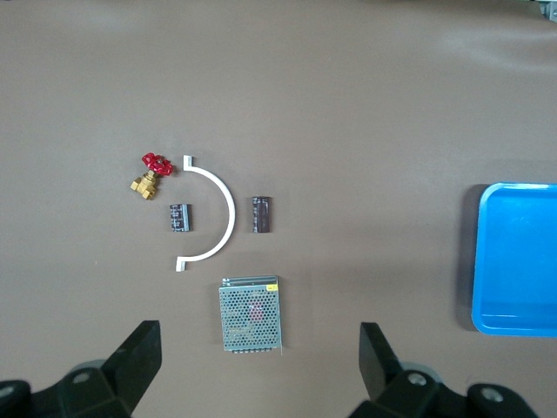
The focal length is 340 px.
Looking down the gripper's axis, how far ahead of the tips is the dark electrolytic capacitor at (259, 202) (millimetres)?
approx. 407 mm
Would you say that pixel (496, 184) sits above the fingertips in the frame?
yes
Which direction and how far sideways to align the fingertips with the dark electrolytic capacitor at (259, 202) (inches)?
left by 1.0 in
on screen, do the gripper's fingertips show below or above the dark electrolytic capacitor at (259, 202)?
below
